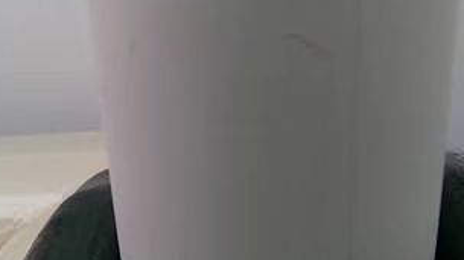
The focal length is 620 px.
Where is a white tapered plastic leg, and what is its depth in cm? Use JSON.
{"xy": [291, 202], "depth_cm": 5.5}
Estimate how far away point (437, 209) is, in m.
0.064
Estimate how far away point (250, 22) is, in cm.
5.3
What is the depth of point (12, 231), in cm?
38.1
